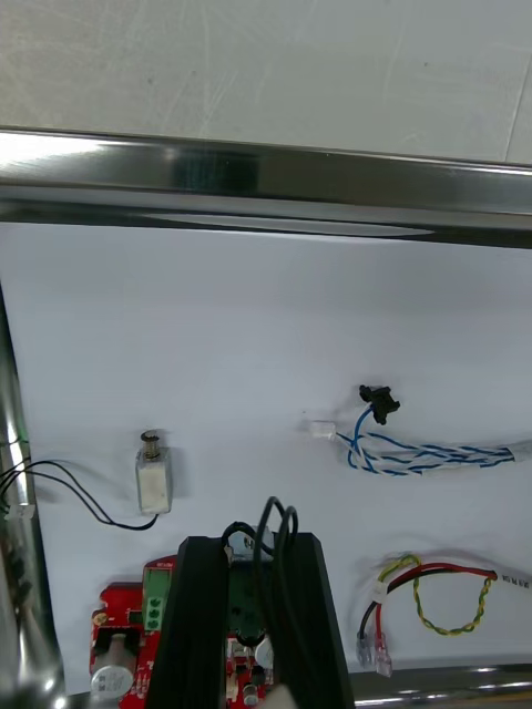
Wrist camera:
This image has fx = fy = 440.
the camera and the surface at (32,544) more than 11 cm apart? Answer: yep
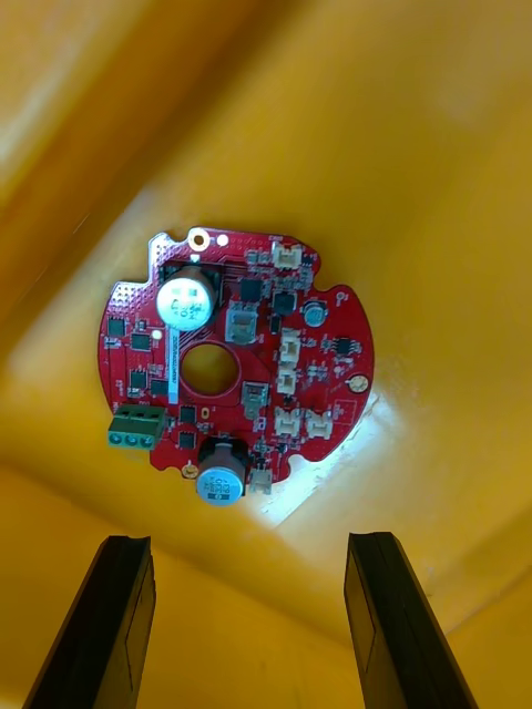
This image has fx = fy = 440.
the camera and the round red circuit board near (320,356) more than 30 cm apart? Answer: nope
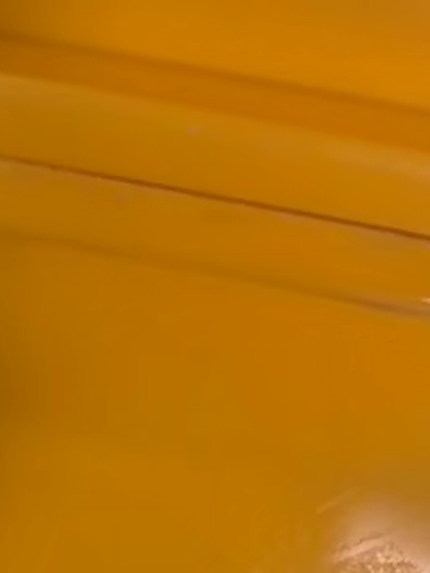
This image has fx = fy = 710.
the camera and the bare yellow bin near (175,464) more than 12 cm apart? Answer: yep
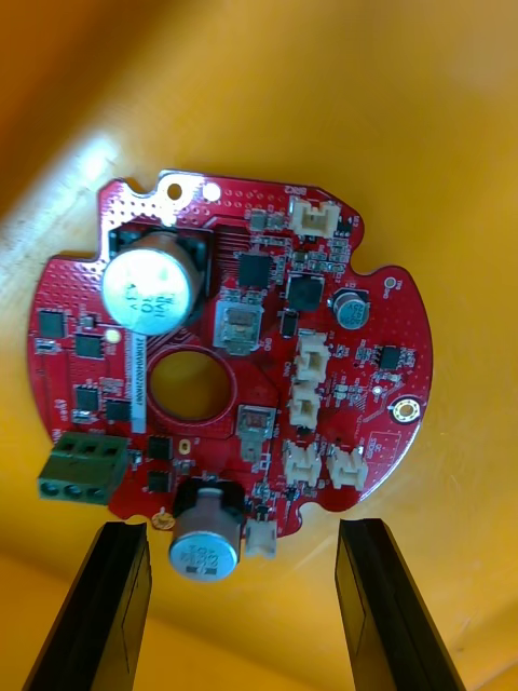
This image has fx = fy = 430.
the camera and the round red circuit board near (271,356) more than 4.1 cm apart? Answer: yep
